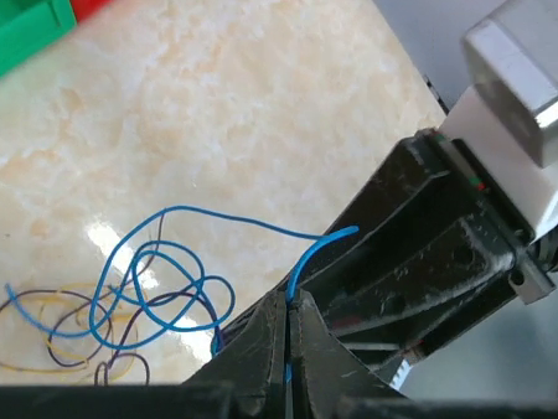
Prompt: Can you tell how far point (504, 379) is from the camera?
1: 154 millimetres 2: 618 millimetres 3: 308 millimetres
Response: 2: 618 millimetres

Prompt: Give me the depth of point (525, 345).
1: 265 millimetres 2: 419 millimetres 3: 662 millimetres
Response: 3: 662 millimetres

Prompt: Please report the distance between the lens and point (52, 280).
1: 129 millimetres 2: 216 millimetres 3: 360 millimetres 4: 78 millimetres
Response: 3: 360 millimetres

